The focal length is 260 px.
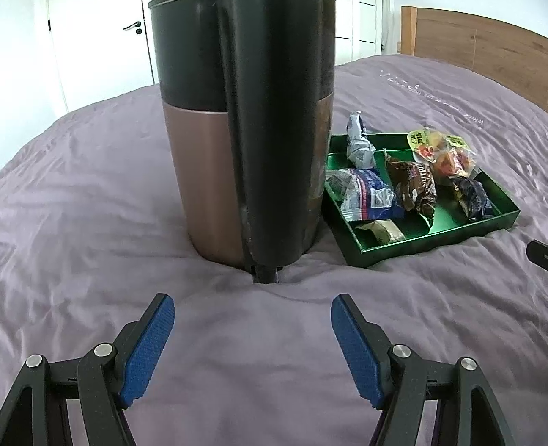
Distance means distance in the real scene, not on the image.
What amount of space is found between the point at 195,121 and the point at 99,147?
40.4 centimetres

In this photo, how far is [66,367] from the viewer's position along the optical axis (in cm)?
5.5

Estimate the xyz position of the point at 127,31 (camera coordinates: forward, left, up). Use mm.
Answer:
(1284, 1023, 1415)

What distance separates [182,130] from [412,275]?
0.21 metres

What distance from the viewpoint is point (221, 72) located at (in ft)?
0.40

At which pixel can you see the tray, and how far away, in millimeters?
[431, 239], 218 millimeters

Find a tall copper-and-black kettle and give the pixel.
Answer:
(249, 134)

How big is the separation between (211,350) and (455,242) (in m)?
0.26

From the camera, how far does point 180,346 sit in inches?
5.80

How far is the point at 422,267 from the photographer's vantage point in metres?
0.20

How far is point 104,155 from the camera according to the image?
14.61 inches

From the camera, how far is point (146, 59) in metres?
1.49

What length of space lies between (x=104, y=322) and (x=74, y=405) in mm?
71

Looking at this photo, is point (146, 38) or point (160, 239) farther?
point (146, 38)

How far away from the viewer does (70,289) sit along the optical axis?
0.17 metres

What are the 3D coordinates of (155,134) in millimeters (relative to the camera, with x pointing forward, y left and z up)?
(420, 212, 163)

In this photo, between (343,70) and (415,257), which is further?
(343,70)

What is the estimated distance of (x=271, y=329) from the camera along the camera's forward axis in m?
0.16
